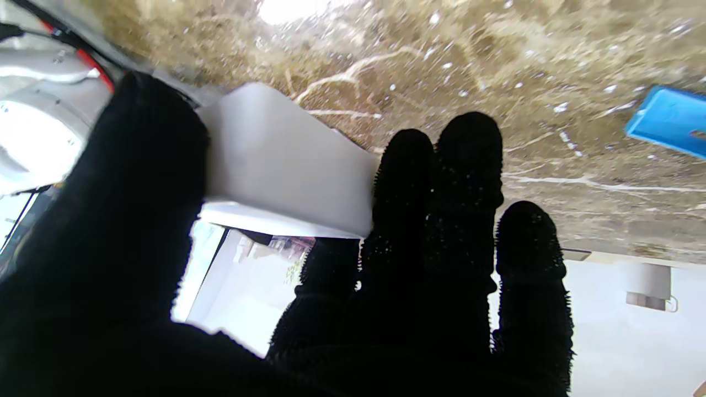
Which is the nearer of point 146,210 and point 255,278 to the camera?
point 146,210

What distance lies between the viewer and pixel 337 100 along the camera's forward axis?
254 mm

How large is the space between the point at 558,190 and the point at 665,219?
0.11 metres

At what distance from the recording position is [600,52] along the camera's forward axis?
5.90 inches

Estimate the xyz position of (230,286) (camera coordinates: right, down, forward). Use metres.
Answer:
(-0.467, 0.307, 1.111)

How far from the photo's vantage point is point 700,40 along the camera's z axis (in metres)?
0.13

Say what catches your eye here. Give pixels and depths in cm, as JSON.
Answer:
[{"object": "blue packet", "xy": [670, 121], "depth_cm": 16.6}, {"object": "lid", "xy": [276, 166], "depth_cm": 7.4}]

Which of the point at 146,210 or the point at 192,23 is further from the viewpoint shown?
the point at 192,23

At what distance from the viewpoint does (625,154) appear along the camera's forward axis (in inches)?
8.59

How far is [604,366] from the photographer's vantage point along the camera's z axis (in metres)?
0.46

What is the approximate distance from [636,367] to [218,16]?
2.195 feet

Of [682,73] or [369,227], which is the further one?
[682,73]

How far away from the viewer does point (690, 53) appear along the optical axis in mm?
137

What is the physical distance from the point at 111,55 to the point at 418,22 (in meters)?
0.31

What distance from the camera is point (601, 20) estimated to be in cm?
13.5

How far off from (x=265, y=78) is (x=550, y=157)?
24.7cm

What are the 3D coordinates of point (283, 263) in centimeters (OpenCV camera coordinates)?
(-23.7, 19.5, 97.5)

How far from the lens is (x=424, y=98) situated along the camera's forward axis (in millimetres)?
222
